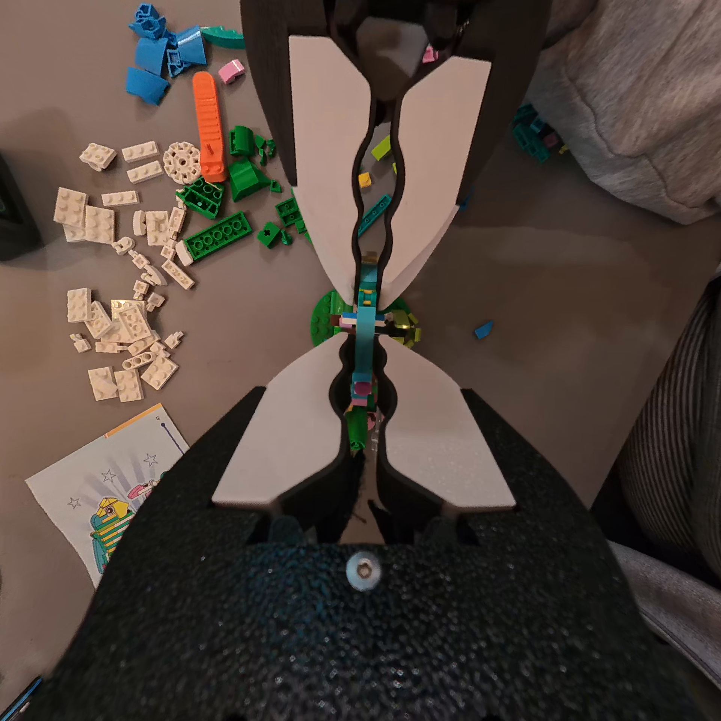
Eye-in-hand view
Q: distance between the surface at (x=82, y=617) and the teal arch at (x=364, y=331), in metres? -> Roughly 0.348 meters.
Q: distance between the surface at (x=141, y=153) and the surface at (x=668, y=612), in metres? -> Roughly 0.494 meters.
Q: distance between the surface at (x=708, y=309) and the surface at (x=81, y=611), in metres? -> Roughly 0.570 meters.
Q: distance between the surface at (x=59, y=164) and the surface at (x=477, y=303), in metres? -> Roughly 0.324 meters.
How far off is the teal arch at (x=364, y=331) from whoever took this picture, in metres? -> Roughly 0.131 meters.
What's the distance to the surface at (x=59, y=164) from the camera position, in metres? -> Roughly 0.218 meters.
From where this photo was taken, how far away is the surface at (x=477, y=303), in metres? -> Roughly 0.238 meters.
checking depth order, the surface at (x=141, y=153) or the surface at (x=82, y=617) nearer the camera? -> The surface at (x=141, y=153).
